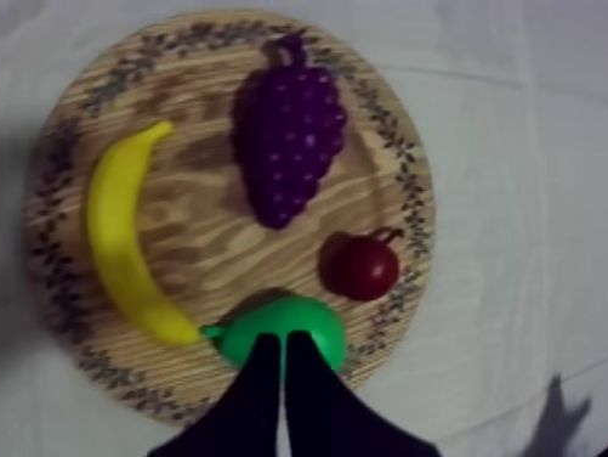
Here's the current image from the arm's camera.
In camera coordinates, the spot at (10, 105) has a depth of 29.2 cm.
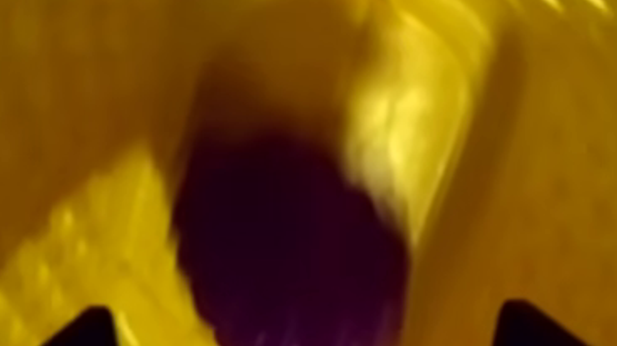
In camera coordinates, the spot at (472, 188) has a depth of 23.1 cm.
